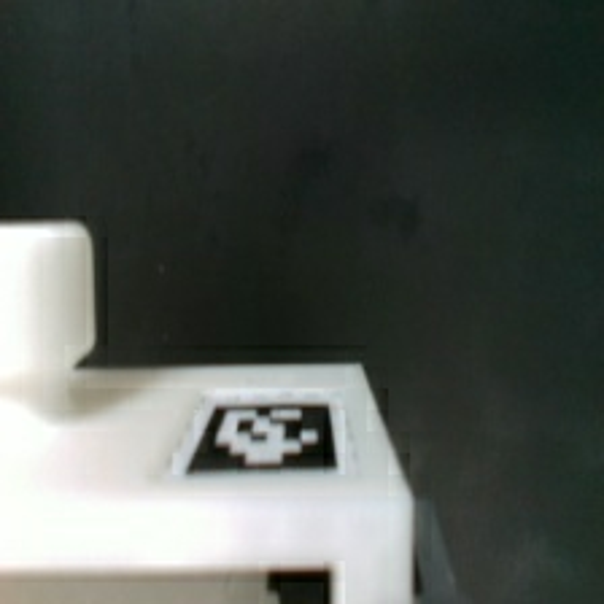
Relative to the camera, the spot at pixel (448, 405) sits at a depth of 133 mm.
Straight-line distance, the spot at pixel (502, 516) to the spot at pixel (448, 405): 28 mm.
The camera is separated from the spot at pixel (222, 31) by 122 mm.
